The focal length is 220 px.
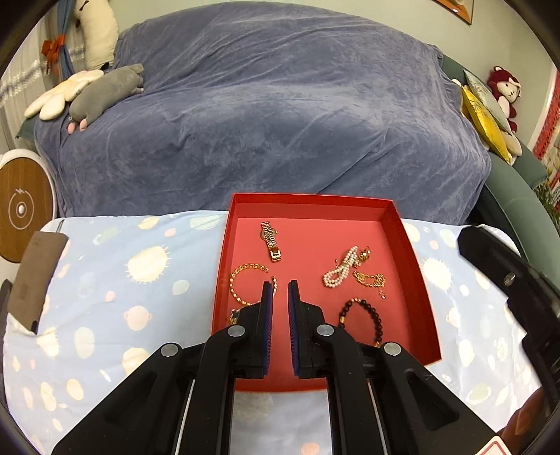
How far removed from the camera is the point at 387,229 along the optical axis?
0.309m

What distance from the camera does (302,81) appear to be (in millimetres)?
765

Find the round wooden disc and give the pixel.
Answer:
(22, 207)

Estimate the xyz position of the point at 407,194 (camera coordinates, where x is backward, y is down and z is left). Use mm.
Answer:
(-745, -163, -498)

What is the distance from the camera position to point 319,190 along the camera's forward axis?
73.6 cm

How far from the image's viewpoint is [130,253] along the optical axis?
0.265 meters

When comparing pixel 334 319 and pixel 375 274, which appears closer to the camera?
pixel 334 319

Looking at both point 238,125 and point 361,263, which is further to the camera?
point 238,125

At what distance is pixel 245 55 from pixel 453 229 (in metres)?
1.018

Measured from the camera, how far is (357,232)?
0.320 metres

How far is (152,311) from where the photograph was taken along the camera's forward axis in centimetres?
22.3

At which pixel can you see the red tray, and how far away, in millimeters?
(418, 280), 226 millimeters

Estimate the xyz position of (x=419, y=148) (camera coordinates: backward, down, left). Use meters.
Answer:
(-0.652, -0.329, -0.525)

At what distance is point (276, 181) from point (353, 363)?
0.695 meters

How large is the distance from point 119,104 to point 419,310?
1205 millimetres

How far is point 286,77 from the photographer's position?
0.764 meters

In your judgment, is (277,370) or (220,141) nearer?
(277,370)

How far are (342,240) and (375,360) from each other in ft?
0.827

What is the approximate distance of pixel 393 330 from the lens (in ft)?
0.752
